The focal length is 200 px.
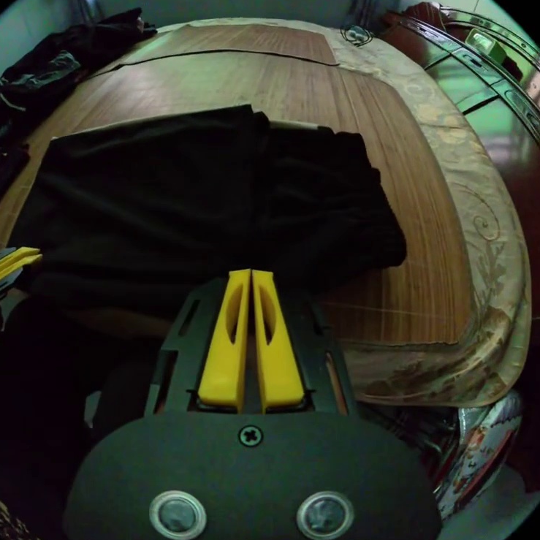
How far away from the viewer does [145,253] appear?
155 mm

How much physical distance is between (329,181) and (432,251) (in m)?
0.182

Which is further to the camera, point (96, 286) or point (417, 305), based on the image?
point (417, 305)

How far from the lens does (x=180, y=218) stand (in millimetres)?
170

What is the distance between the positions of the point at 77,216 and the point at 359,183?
0.321 metres

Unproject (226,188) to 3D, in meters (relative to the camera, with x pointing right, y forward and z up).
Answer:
(-0.042, 0.192, 0.081)

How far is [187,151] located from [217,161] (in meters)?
0.039

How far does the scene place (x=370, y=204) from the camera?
0.604 ft

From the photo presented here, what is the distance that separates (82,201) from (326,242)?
0.289 meters

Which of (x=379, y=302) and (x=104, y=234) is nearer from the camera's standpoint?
(x=104, y=234)

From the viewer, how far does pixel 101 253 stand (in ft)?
0.495

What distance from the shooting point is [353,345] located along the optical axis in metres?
0.193

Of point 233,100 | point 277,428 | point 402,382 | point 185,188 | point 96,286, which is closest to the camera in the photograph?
point 277,428

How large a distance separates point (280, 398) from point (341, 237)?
14.0 cm

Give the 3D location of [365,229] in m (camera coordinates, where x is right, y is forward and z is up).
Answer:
(0.086, 0.172, 0.037)

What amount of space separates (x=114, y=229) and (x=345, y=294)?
246mm

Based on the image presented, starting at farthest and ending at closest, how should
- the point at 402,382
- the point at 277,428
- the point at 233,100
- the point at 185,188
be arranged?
the point at 233,100
the point at 402,382
the point at 185,188
the point at 277,428

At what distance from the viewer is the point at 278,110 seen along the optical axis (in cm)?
29.8

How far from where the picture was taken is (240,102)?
0.979ft

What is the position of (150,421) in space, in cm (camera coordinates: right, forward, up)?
(-3.3, 4.1, -4.2)

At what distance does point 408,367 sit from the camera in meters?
0.217

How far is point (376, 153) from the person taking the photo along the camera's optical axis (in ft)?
0.945

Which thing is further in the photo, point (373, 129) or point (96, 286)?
point (373, 129)
